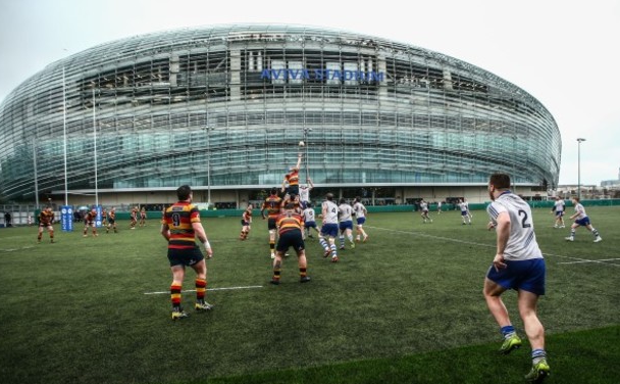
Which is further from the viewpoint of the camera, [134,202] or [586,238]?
[134,202]

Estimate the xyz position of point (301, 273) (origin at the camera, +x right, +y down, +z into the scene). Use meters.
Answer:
(-0.20, 1.82, 8.32)

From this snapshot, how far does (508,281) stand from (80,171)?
6676cm

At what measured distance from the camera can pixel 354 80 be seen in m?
58.5

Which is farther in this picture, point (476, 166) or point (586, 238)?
point (476, 166)

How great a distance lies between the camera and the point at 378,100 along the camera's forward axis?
60.3 metres

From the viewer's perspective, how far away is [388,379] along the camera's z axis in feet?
12.1

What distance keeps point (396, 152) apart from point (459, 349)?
58.8 metres

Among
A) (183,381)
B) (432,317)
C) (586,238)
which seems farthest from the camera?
(586,238)

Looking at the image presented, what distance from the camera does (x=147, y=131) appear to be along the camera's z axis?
57899 mm

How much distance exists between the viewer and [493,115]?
6808cm

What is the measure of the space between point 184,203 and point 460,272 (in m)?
6.65

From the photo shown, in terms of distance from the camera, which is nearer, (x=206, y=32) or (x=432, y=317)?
(x=432, y=317)

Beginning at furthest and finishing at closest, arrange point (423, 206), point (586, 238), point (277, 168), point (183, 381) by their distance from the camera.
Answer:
point (277, 168)
point (423, 206)
point (586, 238)
point (183, 381)

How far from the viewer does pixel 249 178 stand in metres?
57.5

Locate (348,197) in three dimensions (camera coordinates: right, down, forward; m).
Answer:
(6.39, 0.92, 61.96)

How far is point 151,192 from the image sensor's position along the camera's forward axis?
5889 cm

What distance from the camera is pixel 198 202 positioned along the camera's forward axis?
5791 cm

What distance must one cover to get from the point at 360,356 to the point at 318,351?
0.50m

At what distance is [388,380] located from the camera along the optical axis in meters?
3.66

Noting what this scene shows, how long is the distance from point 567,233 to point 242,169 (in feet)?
150

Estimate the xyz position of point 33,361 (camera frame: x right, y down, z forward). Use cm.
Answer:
(-328, 200, 433)

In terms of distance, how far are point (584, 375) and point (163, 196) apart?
61.4m
